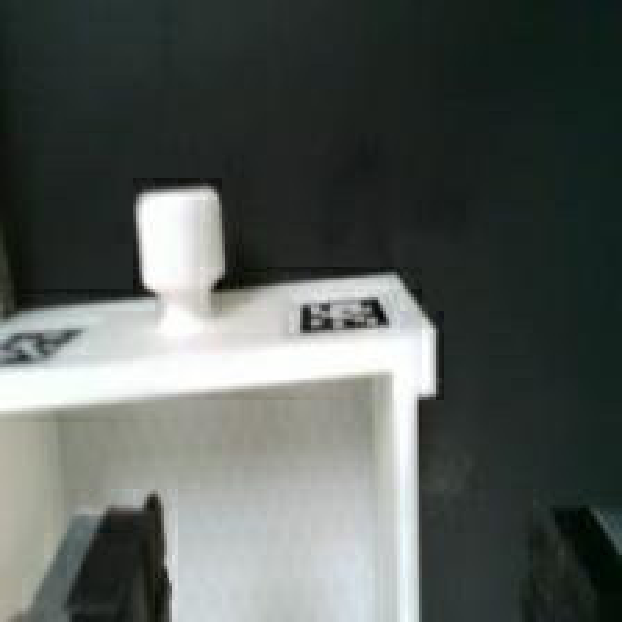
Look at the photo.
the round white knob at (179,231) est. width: 2 cm
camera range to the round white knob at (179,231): 10 cm
